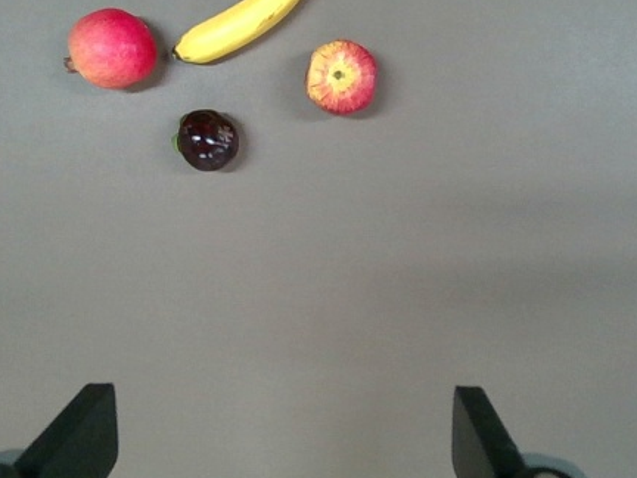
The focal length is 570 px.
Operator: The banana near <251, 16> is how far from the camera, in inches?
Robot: ~21.5 inches
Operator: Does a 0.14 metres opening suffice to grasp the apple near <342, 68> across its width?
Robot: Yes
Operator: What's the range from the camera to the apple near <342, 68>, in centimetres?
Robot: ~52.5 centimetres
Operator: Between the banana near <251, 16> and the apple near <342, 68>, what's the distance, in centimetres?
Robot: ~10.5 centimetres
